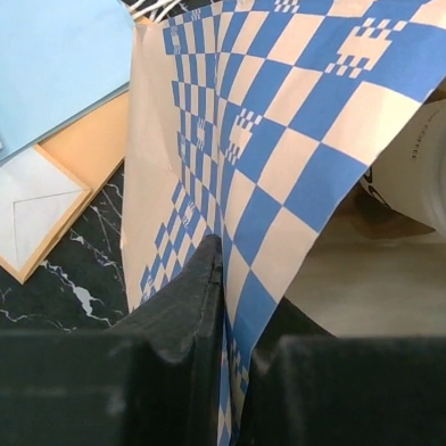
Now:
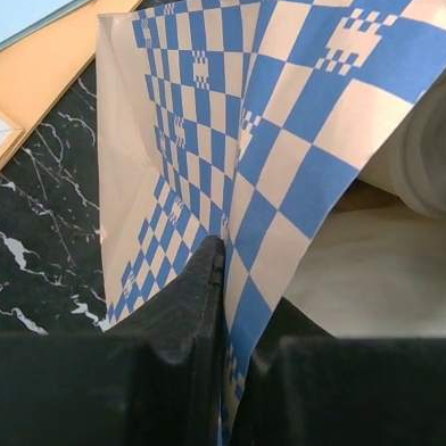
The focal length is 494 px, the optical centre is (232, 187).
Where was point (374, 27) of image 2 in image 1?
moved
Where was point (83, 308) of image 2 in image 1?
hidden
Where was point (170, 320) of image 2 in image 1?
on the gripper
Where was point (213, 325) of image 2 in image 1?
on the gripper
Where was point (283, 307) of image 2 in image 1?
on the gripper
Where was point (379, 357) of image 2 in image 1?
on the gripper
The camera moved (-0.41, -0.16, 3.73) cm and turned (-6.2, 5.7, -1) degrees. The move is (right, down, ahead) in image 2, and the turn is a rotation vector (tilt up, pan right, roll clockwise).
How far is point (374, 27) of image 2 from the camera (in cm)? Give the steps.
Match in image 1: it moved, so can't triangulate
Depth ~ 8.6 cm
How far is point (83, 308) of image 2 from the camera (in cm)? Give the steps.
Match in image 1: hidden, so can't triangulate
Depth ~ 39.4 cm
